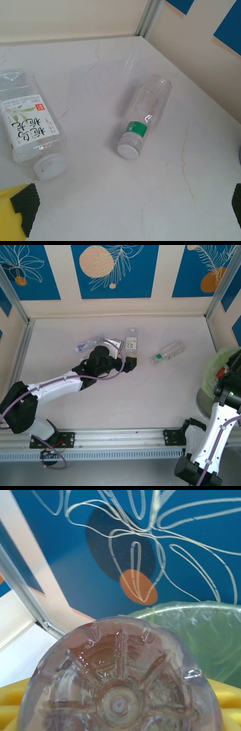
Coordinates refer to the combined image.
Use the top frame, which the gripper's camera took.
Camera-to-white label seen at <27, 130> range?
Approx. 27.3 centimetres
How far is point <214, 19> from me, looking through this camera?
Approx. 54.8 centimetres
I need to know which of point <203, 90> and point <179, 105> is farther from the camera.
Point <203, 90>
Checking: how far is point <76, 10> from my camera right now?
Approx. 52.0 centimetres
Figure out whether point <123, 214> or point <185, 134> is nearer the camera.
Point <123, 214>
What's the camera's distance to point <71, 158>?
Approx. 31.9 centimetres
need distance the white label seen at <27, 130> to point <71, 158>
Approx. 8.2 centimetres
